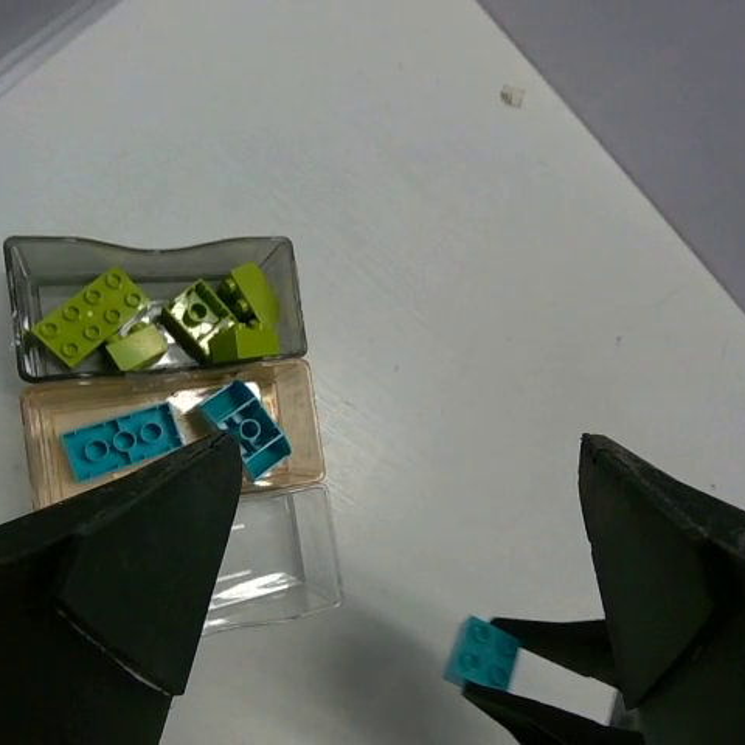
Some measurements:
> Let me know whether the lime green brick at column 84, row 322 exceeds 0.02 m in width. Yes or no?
Yes
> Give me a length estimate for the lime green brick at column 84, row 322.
0.063 m
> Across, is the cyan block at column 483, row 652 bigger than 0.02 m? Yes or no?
Yes
